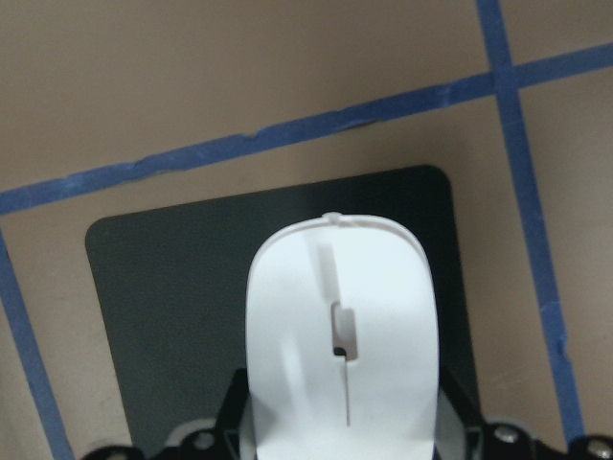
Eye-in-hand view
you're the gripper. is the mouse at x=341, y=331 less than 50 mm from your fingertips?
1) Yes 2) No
1
